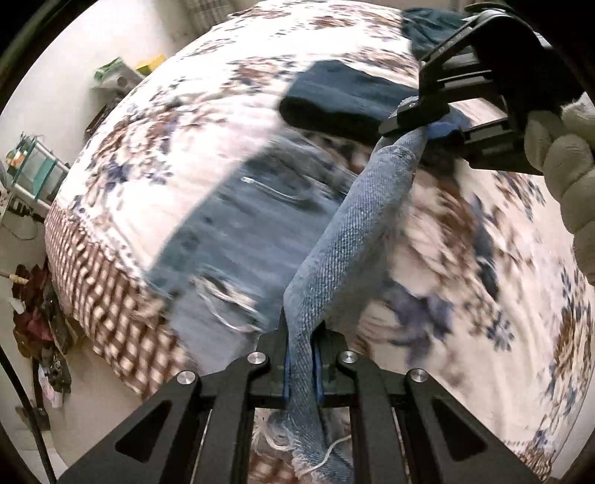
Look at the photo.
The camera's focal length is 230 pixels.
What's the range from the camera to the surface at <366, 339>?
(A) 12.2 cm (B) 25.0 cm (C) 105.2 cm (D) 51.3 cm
(B)

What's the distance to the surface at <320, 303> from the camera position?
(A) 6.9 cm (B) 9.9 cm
(B)

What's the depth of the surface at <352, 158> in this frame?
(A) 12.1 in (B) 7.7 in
(A)

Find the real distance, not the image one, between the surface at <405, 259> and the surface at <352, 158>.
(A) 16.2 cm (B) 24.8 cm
(A)

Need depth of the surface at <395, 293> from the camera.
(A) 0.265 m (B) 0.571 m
(A)

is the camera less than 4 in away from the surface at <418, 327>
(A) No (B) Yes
(A)

